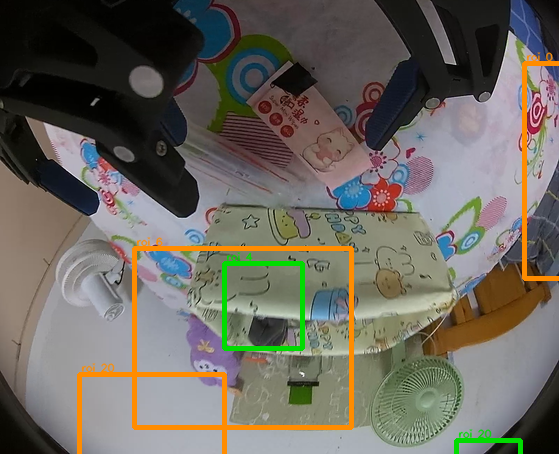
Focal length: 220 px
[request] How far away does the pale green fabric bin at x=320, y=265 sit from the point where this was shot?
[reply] Around 139 millimeters.
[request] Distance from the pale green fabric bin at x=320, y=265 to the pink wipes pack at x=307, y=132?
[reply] Around 88 millimeters.
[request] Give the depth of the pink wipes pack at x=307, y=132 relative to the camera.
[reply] Around 129 millimeters.
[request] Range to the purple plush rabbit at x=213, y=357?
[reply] Around 411 millimeters.
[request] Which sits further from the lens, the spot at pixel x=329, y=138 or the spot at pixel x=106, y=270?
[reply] The spot at pixel x=106, y=270.
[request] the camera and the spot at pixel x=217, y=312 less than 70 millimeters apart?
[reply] No.
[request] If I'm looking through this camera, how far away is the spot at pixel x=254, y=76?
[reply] Around 117 millimeters.
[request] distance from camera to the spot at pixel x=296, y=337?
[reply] Around 227 millimeters.
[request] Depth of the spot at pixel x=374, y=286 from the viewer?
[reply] Around 122 millimeters.
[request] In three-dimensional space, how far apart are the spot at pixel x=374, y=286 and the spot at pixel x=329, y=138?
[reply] Around 100 millimeters.
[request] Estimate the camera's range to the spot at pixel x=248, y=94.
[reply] Around 127 millimeters.
